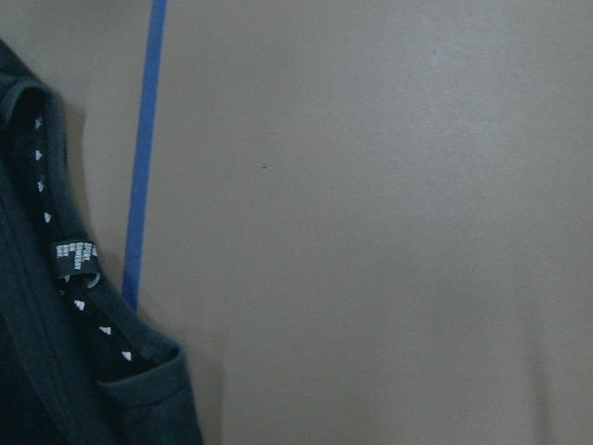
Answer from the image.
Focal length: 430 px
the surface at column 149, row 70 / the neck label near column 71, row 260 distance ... 12.5 cm
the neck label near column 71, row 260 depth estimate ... 23.6 cm
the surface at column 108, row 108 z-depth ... 26.7 cm
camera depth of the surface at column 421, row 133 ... 24.5 cm
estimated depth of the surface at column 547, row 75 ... 24.5 cm
